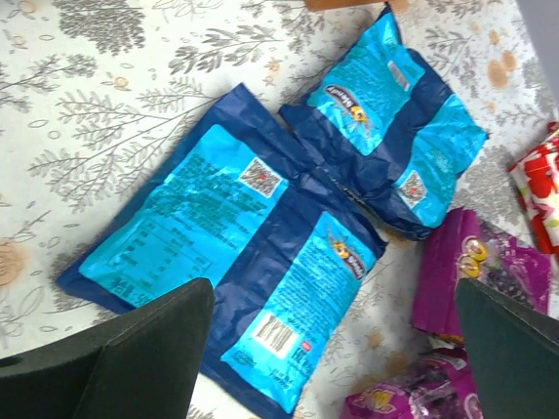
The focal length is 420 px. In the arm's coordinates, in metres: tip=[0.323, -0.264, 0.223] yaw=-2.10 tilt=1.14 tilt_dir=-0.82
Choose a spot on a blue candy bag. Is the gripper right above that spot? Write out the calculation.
Blue candy bag: pixel (241, 219)
Going straight down, the gripper lands at: (194, 295)
Offset right in the picture ≈ 0.023 m
Offset up in the picture ≈ 0.056 m
Picture right, in the arm's axes = (cos(yaw), sin(yaw)) = (cos(-2.10), sin(-2.10)) = (-0.505, -0.863)
Picture up, in the arm's axes = (-sin(yaw), cos(yaw)) = (0.863, -0.505)
Move = offset right * picture right + offset up * picture up = 0.023 * (-0.505, -0.863) + 0.056 * (0.863, -0.505) = (0.037, -0.048) m
New position = tip + move = (0.323, -0.264) + (0.037, -0.048) = (0.360, -0.312) m
Length of the move = sqrt(0.037^2 + (-0.048)^2) = 0.061 m
Lined up (within 0.02 m)? 0.061 >= 0.02, so no
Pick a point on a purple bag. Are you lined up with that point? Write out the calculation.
Purple bag: pixel (470, 249)
Going straight down, the gripper lands at: (194, 295)
Offset right in the picture ≈ 0.243 m
Offset up in the picture ≈ 0.047 m
Picture right, in the arm's axes = (cos(yaw), sin(yaw)) = (cos(-2.10), sin(-2.10)) = (-0.505, -0.863)
Picture up, in the arm's axes = (-sin(yaw), cos(yaw)) = (0.863, -0.505)
Move = offset right * picture right + offset up * picture up = 0.243 * (-0.505, -0.863) + 0.047 * (0.863, -0.505) = (-0.082, -0.233) m
New position = tip + move = (0.323, -0.264) + (-0.082, -0.233) = (0.241, -0.497) m
Length of the move = sqrt((-0.082)^2 + (-0.233)^2) = 0.247 m
Lined up (within 0.02 m)? 0.247 >= 0.02, so no
